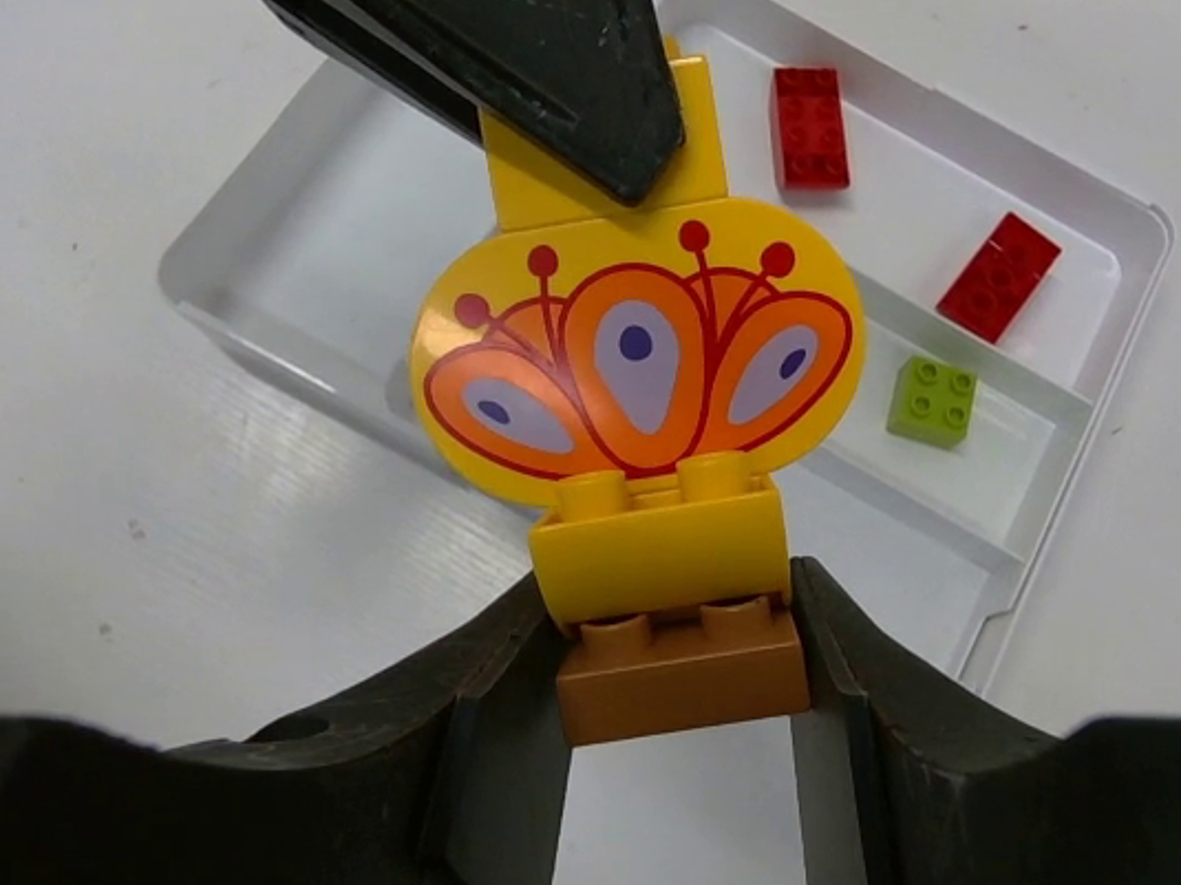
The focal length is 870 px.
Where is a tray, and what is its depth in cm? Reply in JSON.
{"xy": [1118, 338], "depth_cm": 41.4}
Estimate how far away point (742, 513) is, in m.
0.111
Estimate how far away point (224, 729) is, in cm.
33.6
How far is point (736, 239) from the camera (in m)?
0.119
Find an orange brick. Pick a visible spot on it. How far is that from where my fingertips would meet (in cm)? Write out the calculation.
Where the fingertips would meet: at (685, 575), depth ≈ 14.9 cm
Orange brick: at (681, 672), depth ≈ 11.0 cm
Ahead = object depth - fingertip depth = 11.0 - 14.9 = -3.9 cm
Right of the fingertips ≈ 0.1 cm
Down from the fingertips ≈ 0.7 cm
Distance = √(ahead² + right² + down²) = √((-3.9)² + 0.1² + 0.7²) = 4.0 cm
